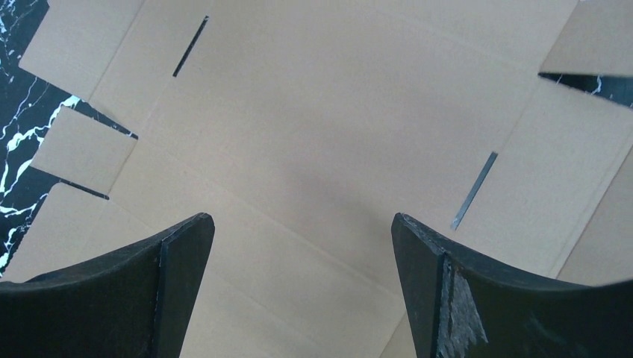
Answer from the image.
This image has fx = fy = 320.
Question: Estimate the camera's range to the thin dark slit @ (493, 154). (Unit: inches) Leave out the unit.
Answer: 8.7

Question: Camera-to-cardboard @ (331, 118) range? (Unit: inches) Leave out the unit.
Answer: 9.7

Question: Do you need to move left to be aligned with the cardboard @ (331, 118)?
Answer: nope

Question: right of the claw: the thin dark slit @ (493, 154)?
Answer: yep

